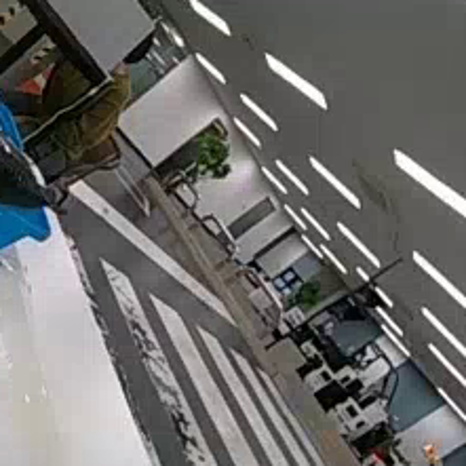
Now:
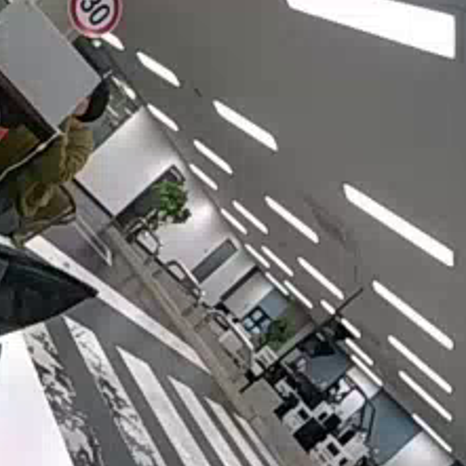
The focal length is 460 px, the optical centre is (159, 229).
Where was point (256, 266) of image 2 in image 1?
[293, 227]
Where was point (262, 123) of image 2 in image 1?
[314, 80]
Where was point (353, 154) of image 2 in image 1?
[407, 119]
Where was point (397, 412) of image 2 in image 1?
[421, 383]
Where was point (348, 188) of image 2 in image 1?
[399, 154]
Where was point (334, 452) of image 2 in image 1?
[352, 414]
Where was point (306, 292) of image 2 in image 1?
[342, 257]
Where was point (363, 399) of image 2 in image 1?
[389, 368]
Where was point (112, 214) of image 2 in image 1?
[152, 164]
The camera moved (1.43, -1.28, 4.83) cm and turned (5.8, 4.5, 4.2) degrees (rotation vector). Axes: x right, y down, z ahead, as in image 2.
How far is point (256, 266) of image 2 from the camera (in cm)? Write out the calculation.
In image 1: (293, 227)
Lens distortion: small
With the camera's turn undone = (293, 227) rotated by (-5.8, -4.5, -4.2) degrees = (256, 265)
Shift in y = 265 - 266 = -1 px, too small to triangulate
Estimated depth ≈ 844.0 cm
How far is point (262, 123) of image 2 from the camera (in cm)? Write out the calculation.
In image 1: (314, 80)
Lens distortion: small
With the camera's turn undone = (314, 80) rotated by (-5.8, -4.5, -4.2) degrees = (262, 124)
Shift in y = 124 - 123 = 1 px, too small to triangulate
Estimated depth ≈ 545.0 cm
